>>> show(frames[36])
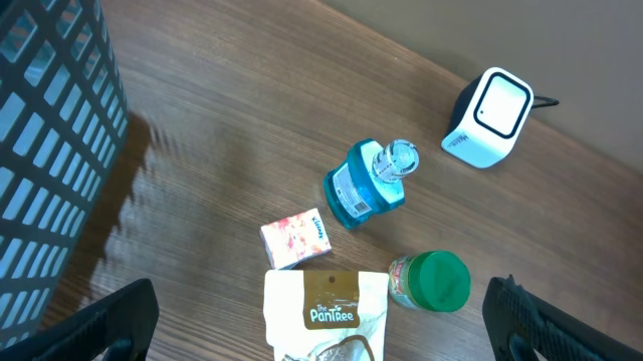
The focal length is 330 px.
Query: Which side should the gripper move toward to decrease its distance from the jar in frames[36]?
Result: right
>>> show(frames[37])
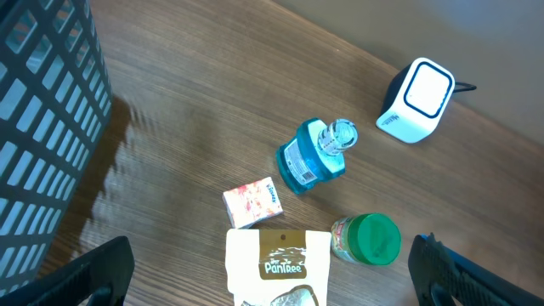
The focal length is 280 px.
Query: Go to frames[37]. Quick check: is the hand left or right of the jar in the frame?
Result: left
